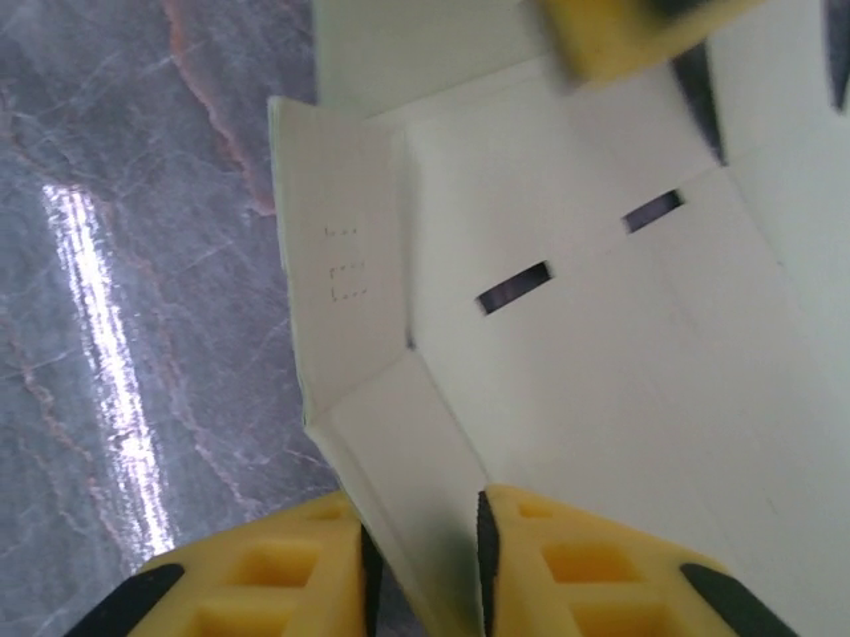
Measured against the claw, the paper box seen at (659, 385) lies right.
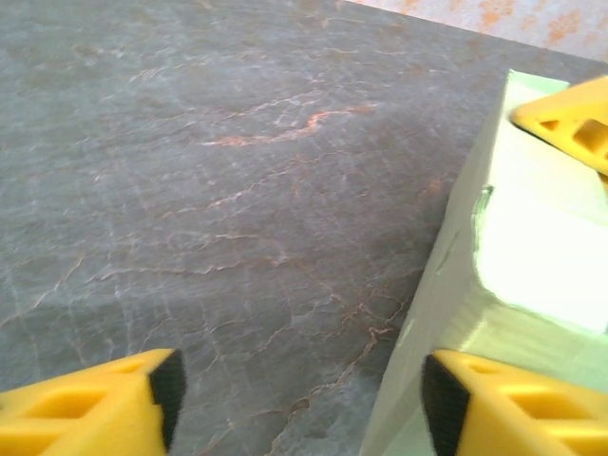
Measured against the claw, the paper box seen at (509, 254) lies right.
